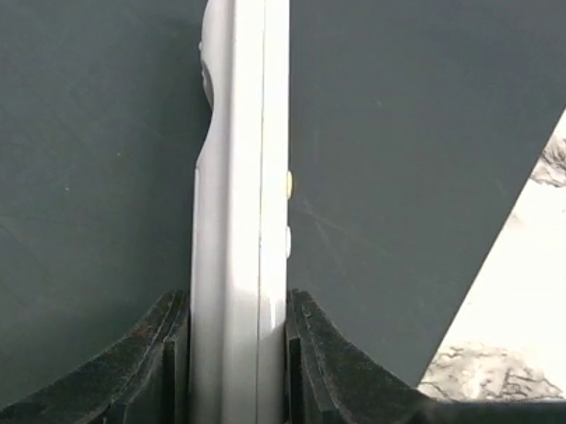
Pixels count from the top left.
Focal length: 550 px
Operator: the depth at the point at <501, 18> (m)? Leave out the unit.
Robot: 0.230
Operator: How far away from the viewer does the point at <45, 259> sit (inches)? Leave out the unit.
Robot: 5.8
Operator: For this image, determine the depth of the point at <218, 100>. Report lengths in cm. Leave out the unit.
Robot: 13.4
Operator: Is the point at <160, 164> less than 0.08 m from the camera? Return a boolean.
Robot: false
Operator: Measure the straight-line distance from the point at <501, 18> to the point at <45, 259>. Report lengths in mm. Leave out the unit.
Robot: 198
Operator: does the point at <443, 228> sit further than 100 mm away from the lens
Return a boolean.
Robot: true
